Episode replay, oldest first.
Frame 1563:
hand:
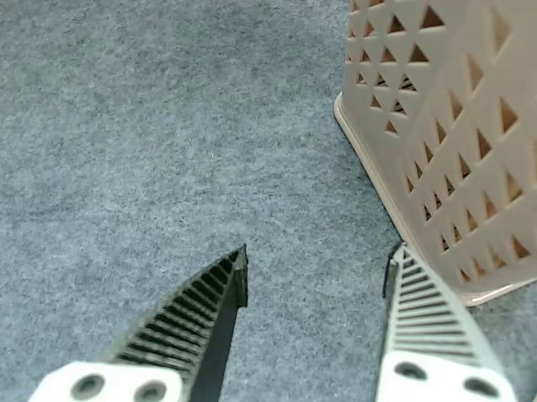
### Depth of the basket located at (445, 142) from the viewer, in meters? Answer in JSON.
{"answer_m": 0.133}

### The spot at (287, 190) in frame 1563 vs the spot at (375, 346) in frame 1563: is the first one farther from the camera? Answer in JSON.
{"answer": true}

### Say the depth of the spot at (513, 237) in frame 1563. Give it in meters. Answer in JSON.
{"answer_m": 0.120}

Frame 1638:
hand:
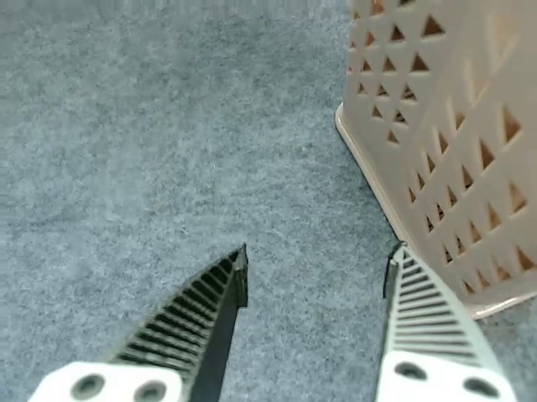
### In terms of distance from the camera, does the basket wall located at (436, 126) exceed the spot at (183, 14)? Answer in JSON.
{"answer": false}

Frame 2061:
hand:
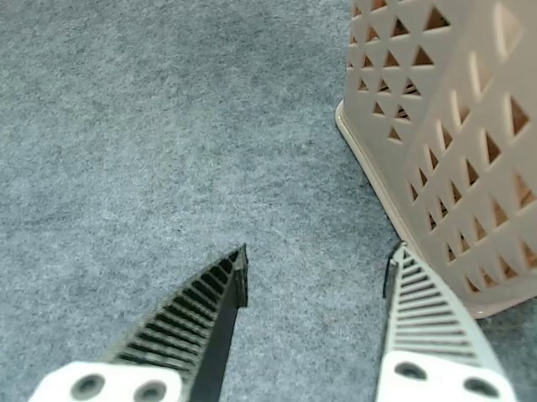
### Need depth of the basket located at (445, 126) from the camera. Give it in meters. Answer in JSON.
{"answer_m": 0.127}

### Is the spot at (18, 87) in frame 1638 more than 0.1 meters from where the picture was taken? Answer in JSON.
{"answer": true}

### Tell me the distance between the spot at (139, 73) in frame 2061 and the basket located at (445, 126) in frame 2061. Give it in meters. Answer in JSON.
{"answer_m": 0.216}

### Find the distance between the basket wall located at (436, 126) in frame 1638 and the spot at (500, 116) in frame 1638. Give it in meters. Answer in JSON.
{"answer_m": 0.032}

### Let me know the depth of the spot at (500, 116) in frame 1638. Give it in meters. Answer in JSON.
{"answer_m": 0.101}

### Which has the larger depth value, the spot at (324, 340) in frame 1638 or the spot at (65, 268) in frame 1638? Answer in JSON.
{"answer": "spot at (65, 268) in frame 1638"}

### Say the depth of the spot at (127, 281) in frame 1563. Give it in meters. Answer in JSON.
{"answer_m": 0.210}

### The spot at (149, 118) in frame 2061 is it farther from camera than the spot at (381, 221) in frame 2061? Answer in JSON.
{"answer": true}

